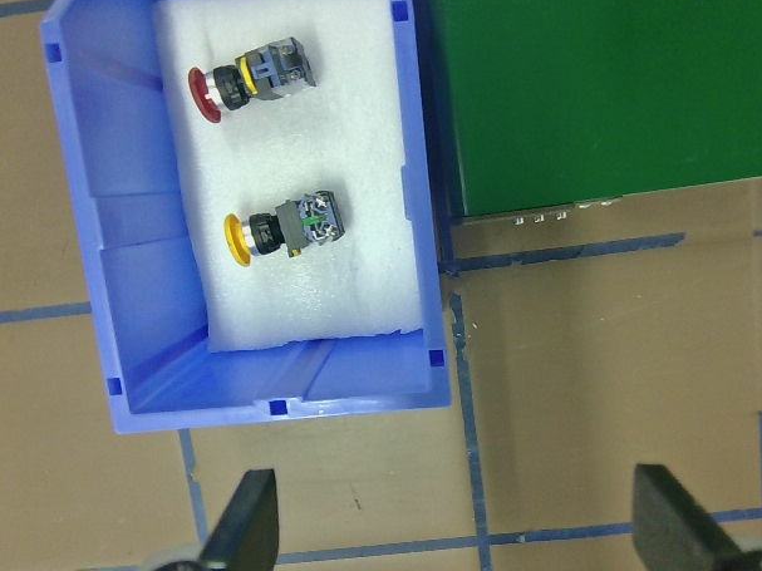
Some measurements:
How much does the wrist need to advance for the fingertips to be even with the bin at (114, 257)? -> 19.5 cm.
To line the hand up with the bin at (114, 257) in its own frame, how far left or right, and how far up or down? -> Left by 18.7 cm, up by 4.6 cm.
